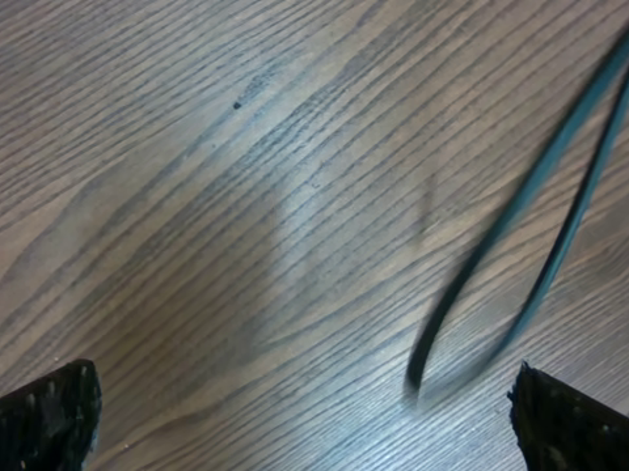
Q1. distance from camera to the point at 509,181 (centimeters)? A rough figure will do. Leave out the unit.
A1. 24

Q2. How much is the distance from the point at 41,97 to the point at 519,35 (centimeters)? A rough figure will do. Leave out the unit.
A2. 25

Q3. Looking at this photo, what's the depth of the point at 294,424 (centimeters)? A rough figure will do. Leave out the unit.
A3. 24

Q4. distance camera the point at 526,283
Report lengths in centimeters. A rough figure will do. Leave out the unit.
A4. 25

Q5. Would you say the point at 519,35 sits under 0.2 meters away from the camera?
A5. No

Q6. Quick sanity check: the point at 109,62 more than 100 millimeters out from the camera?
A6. Yes

